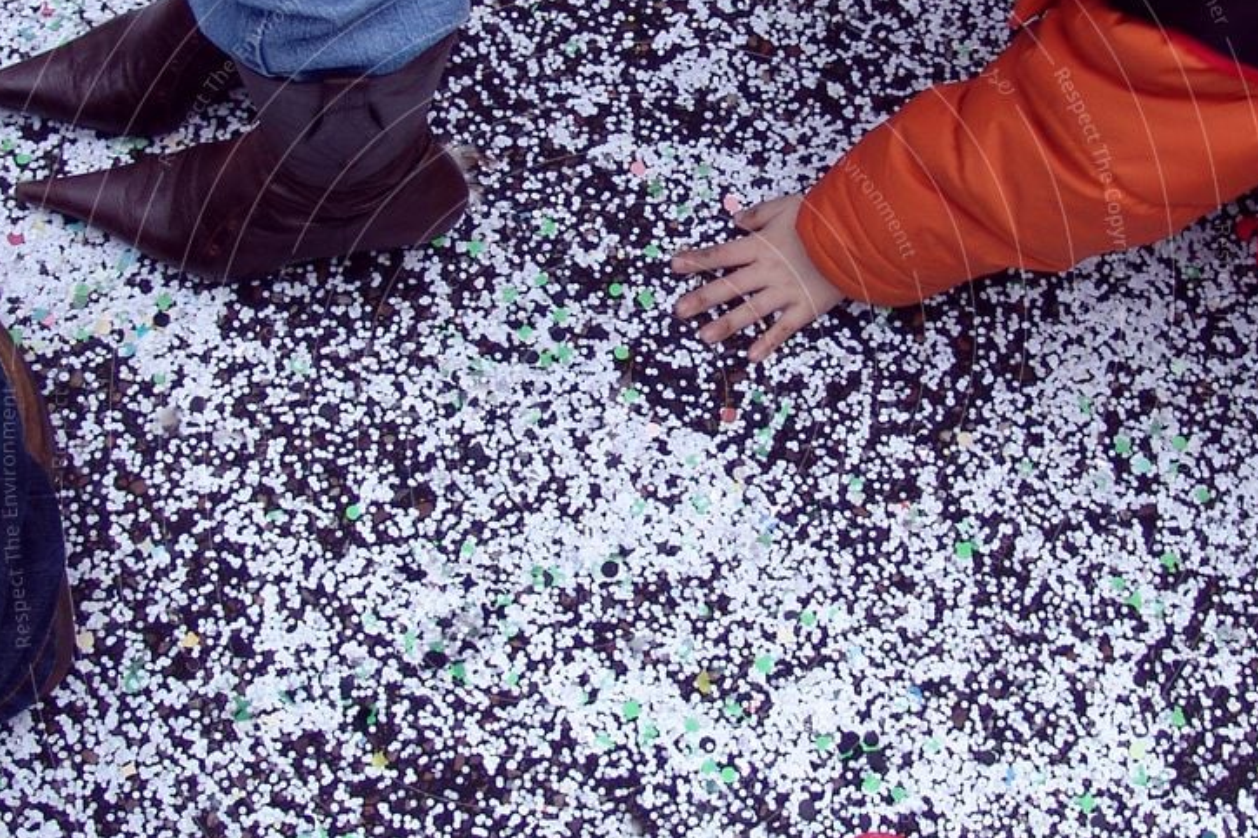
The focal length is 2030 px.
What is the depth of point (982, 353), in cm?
138.3
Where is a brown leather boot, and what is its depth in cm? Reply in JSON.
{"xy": [284, 178], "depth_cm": 126.8}
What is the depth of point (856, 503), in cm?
134.9
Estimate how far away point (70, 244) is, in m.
1.349
